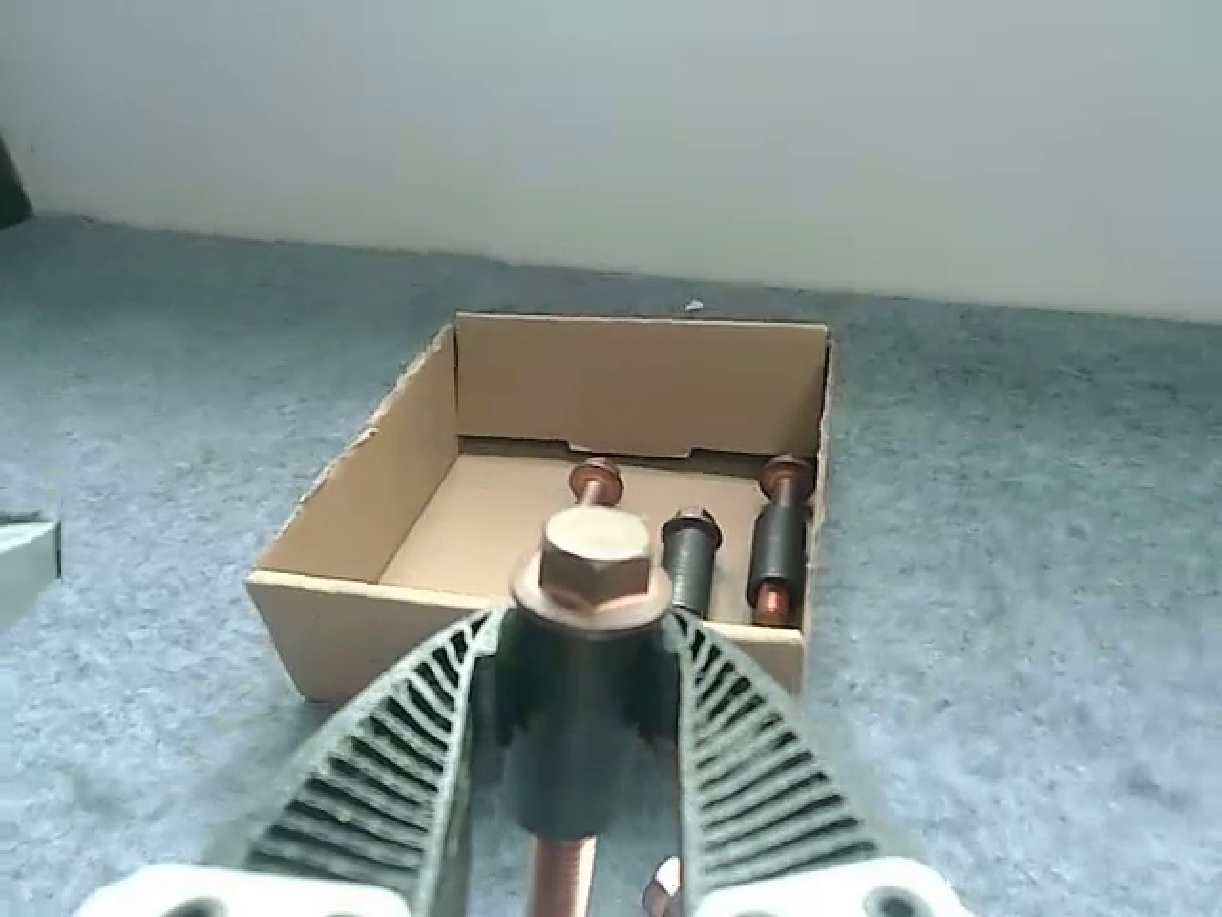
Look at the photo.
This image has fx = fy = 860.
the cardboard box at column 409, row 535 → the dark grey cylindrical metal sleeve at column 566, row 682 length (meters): 0.224
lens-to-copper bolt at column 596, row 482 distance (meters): 0.316
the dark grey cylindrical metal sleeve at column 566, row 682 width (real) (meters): 0.019
